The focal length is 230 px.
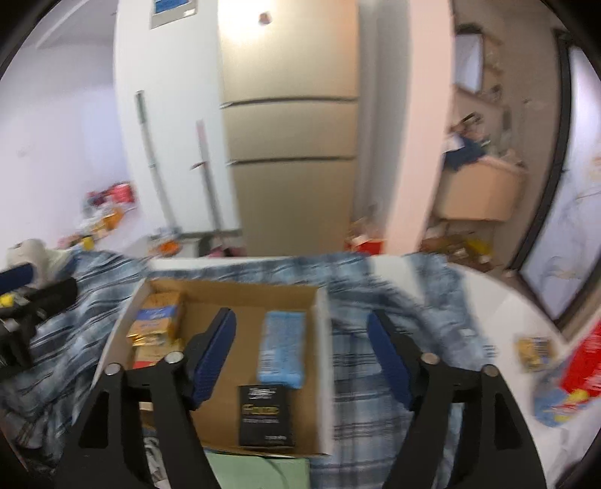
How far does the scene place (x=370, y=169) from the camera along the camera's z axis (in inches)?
54.41

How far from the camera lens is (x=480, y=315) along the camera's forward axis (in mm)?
261

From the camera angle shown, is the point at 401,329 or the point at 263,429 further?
the point at 401,329

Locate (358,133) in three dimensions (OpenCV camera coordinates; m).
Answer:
(0.371, -0.737, 1.281)

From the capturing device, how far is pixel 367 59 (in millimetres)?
976

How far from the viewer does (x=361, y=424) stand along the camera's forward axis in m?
0.172

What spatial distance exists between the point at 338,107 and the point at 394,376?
0.905 meters

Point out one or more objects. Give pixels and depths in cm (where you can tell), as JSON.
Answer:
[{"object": "white table", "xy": [500, 301]}, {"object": "light blue tissue pack", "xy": [282, 342], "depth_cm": 22.2}, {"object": "black Face tissue pack", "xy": [267, 414], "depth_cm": 16.6}, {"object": "red box", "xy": [584, 369]}]

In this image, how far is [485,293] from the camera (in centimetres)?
29.4

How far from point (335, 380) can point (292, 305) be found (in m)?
0.107

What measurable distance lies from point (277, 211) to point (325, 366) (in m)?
0.889

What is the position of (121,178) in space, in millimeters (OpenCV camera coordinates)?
(-2472, -1010, 2391)

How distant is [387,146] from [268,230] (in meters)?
0.771

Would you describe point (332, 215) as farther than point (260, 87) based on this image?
Yes

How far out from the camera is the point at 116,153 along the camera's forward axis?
7.122ft

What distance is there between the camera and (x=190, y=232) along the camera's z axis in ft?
5.486

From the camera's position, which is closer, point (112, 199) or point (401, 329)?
point (401, 329)

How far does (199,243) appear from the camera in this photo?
160.9 cm
